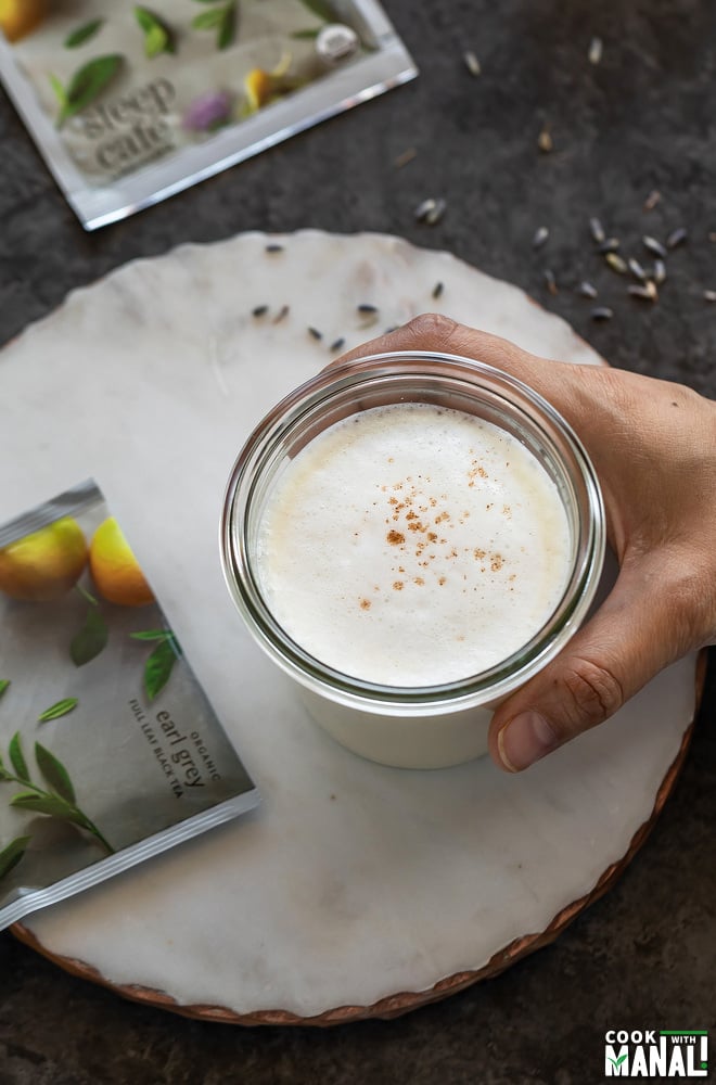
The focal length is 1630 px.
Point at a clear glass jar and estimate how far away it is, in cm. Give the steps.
Position in the image: (404, 706)
Edge pixels: (404, 765), (417, 352)
Size in pixels = sqrt((417 - 404)^2 + (765 - 352)^2) = 413 px
Real size: about 9.8 cm
Depth = focal length * real size / size in pixels = 1630 * 9.8 / 413 = 38.7 cm
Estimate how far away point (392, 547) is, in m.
0.375
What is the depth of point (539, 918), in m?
0.421
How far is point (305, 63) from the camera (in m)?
0.511
